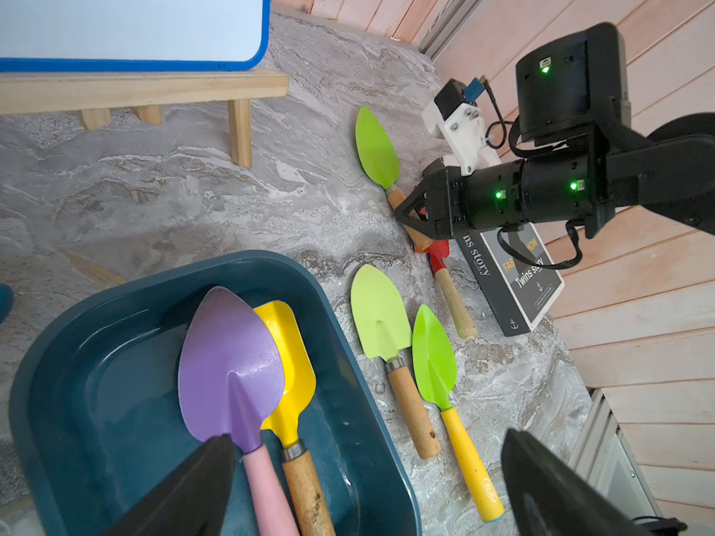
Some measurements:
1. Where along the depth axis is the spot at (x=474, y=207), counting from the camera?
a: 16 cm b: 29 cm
b
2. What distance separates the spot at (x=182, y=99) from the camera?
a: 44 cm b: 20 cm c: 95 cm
b
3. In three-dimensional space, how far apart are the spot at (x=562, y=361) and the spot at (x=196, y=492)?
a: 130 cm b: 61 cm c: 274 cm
b
